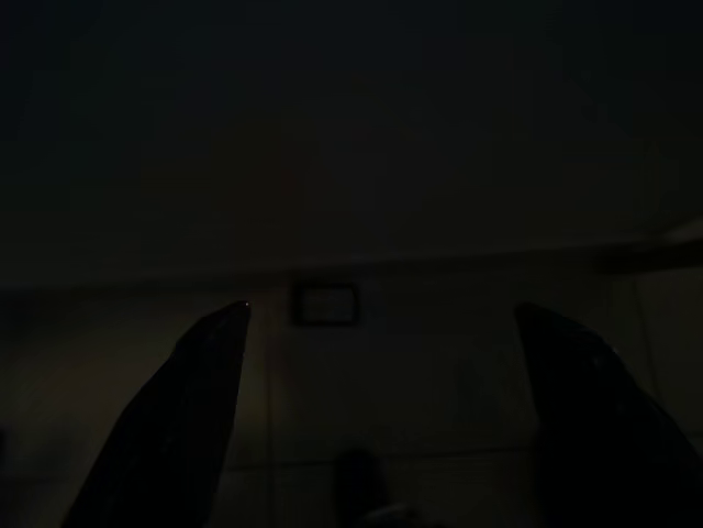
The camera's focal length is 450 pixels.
Q: Could you work out the distance between point (650,339) and the small dark socket near (326,305)? Roughly is fine.
A: The distance of point (650,339) from the small dark socket near (326,305) is about 50 cm.
Q: Give me the range from the camera to the small dark socket near (326,305). Roughly is fine.
A: Along the camera's viewing axis, the small dark socket near (326,305) is 68 cm out.
Q: What's the spatial distance between point (330,282) and point (391,477)? Roughly is fine.
A: The distance of point (330,282) from point (391,477) is about 29 cm.
Q: From where this photo was taken, how far away is point (289,281)? Roughly is fine.
A: The camera sees point (289,281) at a depth of 68 cm.
Q: What is the depth value of point (644,343)? Roughly is fine.
A: Along the camera's viewing axis, point (644,343) is 68 cm out.
Q: Point (650,339) nearer to the lens than point (233,372)?
A: no
Q: Let me know the depth of point (330,282). Roughly is fine.
A: From the viewpoint of this photo, point (330,282) is 68 cm away.
